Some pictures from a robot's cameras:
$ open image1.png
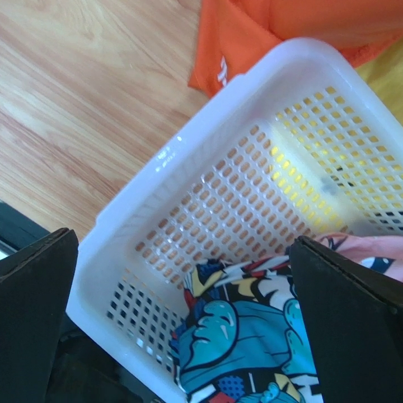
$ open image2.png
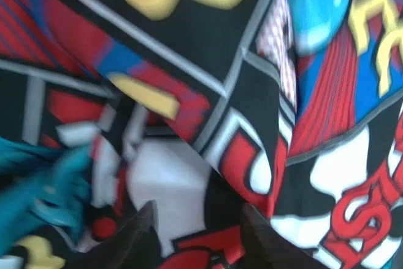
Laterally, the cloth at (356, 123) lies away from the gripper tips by 74mm to the right.
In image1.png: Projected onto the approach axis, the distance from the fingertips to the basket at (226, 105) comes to 122mm.
